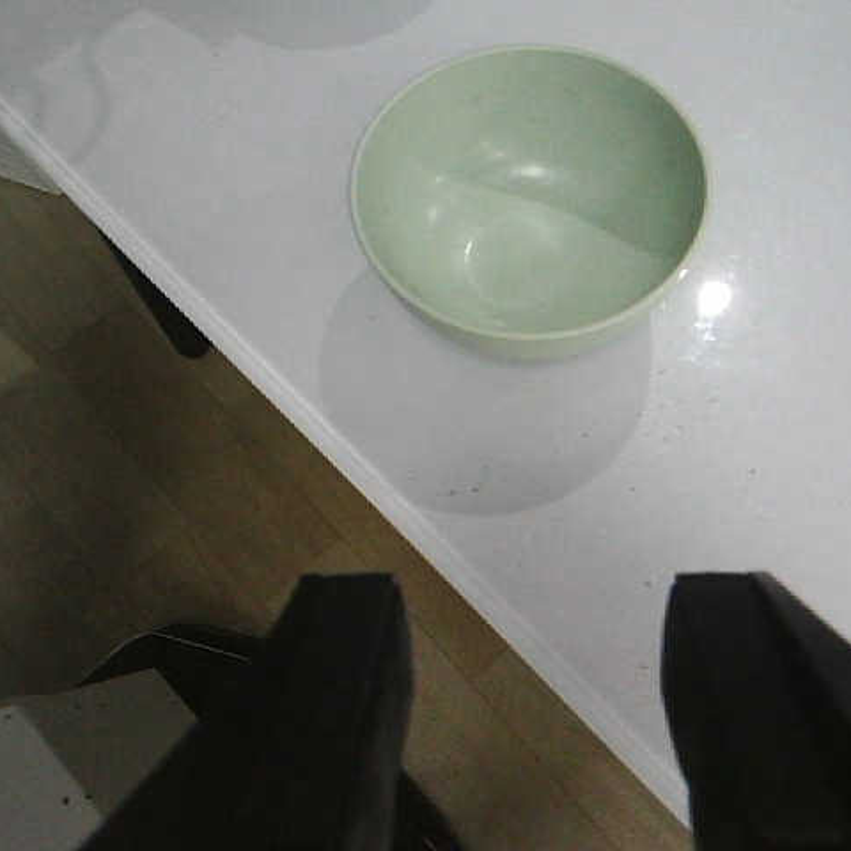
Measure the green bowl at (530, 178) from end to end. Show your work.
True span ~ 12.5 cm
Endpoints: (389, 103), (665, 287)
Apparent span = sqrt((665 - 389)**2 + (287 - 103)**2) = 332 px
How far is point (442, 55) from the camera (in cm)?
42.8
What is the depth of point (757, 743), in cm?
8.1
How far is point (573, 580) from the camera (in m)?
0.323
